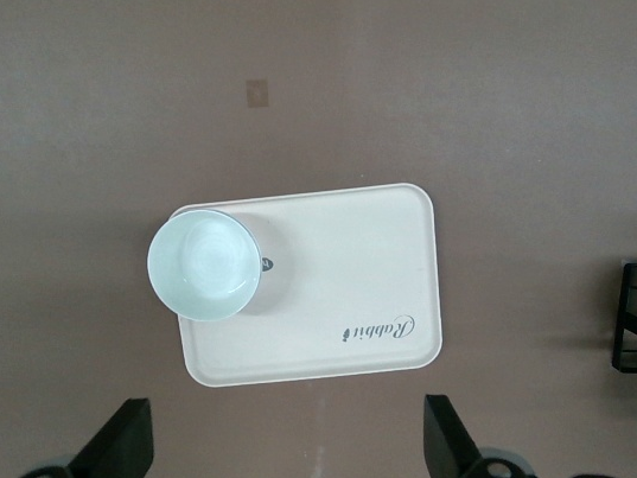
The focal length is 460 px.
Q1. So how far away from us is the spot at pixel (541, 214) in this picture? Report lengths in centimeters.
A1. 52.5 centimeters

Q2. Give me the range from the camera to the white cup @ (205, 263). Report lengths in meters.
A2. 0.523 meters

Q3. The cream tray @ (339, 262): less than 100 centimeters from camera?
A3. Yes

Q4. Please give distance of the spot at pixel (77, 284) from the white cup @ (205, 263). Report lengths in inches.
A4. 6.5 inches

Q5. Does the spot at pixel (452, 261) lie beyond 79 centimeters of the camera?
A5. No

